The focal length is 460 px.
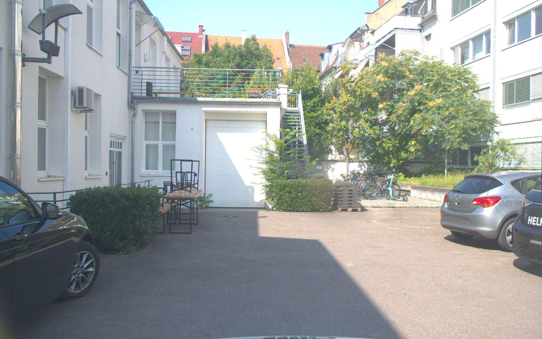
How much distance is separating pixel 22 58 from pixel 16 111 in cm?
102

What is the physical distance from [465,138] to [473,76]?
356cm

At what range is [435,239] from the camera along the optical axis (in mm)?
10047

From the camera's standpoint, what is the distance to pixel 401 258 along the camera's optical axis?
7.65 meters

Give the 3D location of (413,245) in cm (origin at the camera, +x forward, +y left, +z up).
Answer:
(899, -273, -148)

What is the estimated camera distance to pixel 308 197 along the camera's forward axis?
1568 cm

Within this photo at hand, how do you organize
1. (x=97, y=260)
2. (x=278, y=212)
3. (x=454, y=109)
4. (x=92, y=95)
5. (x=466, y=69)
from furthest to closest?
1. (x=466, y=69)
2. (x=454, y=109)
3. (x=278, y=212)
4. (x=92, y=95)
5. (x=97, y=260)

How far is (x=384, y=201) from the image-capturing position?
18985 millimetres

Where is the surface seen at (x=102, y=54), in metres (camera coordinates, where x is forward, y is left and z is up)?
(14.01, 5.33, 3.27)

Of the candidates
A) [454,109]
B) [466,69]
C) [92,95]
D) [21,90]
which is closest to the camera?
[21,90]

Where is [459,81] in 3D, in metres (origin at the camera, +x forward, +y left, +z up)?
(24.18, -9.76, 4.32)

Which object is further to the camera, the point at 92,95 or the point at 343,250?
the point at 92,95

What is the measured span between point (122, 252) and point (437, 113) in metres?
18.5

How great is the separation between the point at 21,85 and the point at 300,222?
7.40 meters

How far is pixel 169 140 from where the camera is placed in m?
18.2

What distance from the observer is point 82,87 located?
39.5 feet

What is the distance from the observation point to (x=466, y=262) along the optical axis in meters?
7.51

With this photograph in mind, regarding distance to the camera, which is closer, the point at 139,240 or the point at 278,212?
the point at 139,240

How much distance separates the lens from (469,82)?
23.8 m

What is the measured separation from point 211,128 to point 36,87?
8765 mm

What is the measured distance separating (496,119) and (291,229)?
14491 millimetres

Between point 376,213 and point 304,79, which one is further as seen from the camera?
point 304,79

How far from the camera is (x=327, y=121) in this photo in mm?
29469
